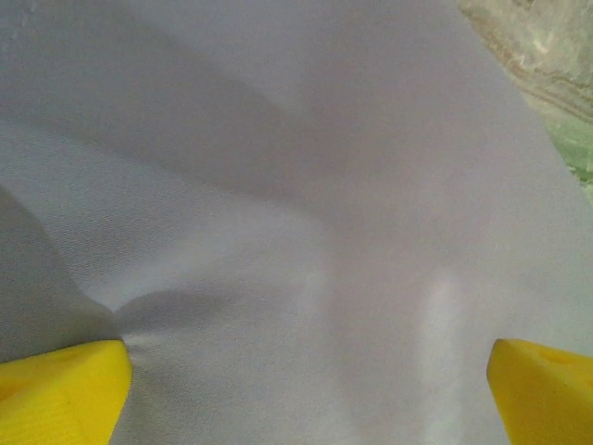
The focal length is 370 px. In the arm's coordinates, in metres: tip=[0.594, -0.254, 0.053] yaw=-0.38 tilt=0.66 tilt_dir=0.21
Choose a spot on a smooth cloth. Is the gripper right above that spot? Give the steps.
Smooth cloth: pixel (311, 199)
Spot straight below the gripper: (260, 326)
Error right in the image: about 0.019 m
Error up in the image: about 0.040 m
Image right, in the arm's axes = (cos(yaw), sin(yaw)) = (cos(-0.38), sin(-0.38)) = (0.929, -0.371)
Image up, in the arm's axes = (-sin(yaw), cos(yaw)) = (0.371, 0.929)
Move = error right * image right + error up * image up = 0.019 * (0.929, -0.371) + 0.040 * (0.371, 0.929) = (0.032, 0.030) m
Goal = tip + move = (0.594, -0.254) + (0.032, 0.030) = (0.626, -0.224) m
Length of the move = sqrt(0.032^2 + 0.030^2) = 0.044 m
Lined up (within 0.02 m)? 0.044 >= 0.02, so no
